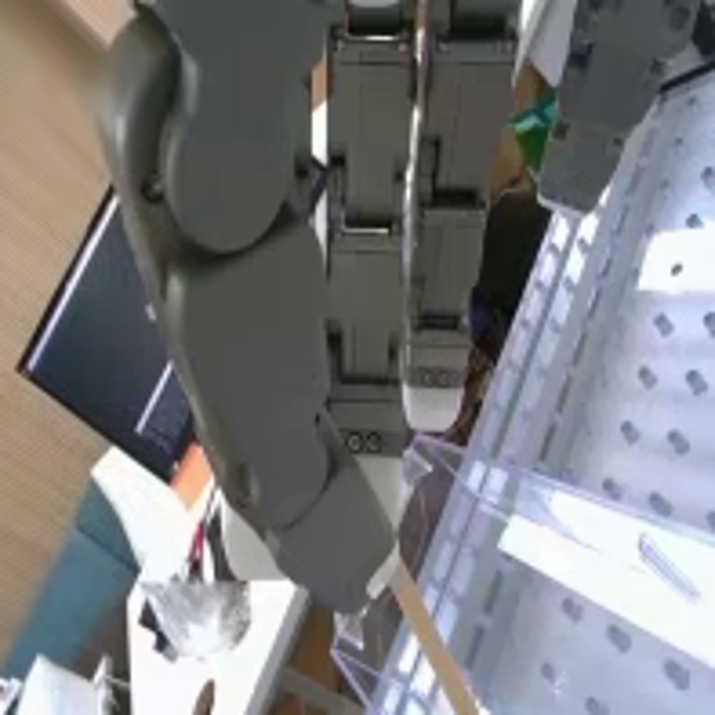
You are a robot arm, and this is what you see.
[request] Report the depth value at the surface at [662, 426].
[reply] 26 cm
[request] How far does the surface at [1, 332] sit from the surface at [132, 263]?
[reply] 179 cm
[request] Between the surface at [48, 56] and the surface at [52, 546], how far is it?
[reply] 173 cm
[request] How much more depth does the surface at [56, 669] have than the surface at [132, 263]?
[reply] 17 cm
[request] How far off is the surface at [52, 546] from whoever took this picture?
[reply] 231 cm
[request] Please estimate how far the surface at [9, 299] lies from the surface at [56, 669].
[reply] 165 cm
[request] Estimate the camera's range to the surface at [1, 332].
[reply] 220 cm
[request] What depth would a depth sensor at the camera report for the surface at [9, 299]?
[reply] 221 cm
